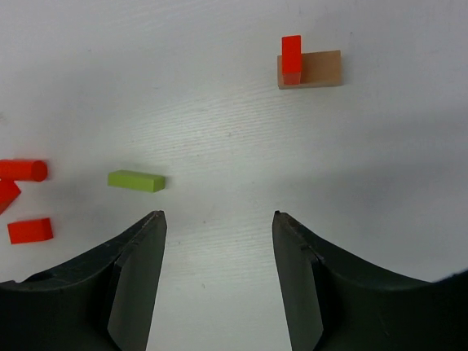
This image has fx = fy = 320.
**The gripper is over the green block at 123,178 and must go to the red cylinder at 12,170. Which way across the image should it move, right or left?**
Left

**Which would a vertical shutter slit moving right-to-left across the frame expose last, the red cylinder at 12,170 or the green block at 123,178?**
The red cylinder

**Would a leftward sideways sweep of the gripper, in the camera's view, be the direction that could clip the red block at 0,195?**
Yes

